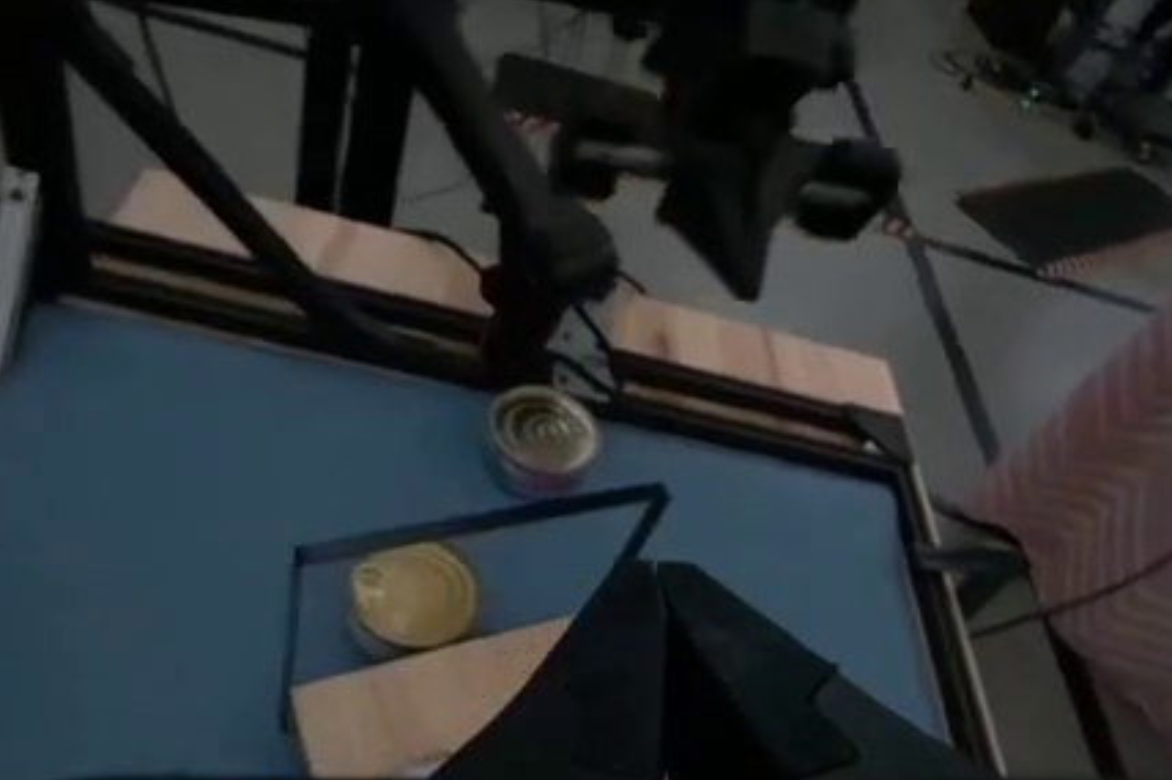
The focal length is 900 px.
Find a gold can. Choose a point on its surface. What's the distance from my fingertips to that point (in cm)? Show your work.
Where the fingertips would meet: pixel (663, 600), depth: about 10.9 cm
Gold can: pixel (412, 600), depth: about 56.9 cm
Forward = object depth - fingertip depth = 56.9 - 10.9 = 46.0 cm
Right of the fingertips: about -11.5 cm
Down from the fingertips: about 7.8 cm
Straight-line distance = sqrt(forward^2 + right^2 + down^2) = sqrt(46.0^2 + (-11.5)^2 + 7.8^2) = 48.1 cm
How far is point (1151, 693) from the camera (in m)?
1.856
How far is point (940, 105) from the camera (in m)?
3.755
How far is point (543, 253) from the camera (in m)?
0.644
